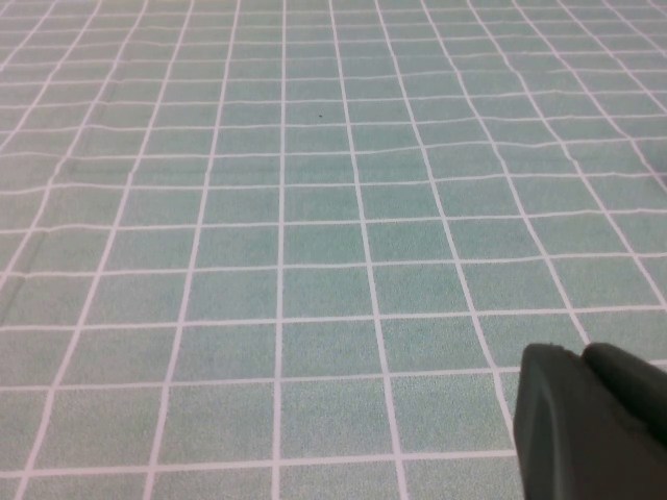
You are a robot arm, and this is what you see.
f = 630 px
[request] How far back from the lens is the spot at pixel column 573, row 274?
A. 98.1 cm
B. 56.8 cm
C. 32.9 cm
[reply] C
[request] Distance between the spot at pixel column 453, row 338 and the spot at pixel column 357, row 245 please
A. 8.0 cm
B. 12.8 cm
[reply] A
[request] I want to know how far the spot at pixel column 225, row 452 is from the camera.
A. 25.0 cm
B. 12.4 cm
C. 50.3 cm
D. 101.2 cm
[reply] A
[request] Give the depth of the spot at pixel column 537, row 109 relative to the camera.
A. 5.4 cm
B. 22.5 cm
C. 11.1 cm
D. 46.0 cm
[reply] D
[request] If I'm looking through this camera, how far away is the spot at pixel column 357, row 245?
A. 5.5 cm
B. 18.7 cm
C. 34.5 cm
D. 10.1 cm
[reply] C
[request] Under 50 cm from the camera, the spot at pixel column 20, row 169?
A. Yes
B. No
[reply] A
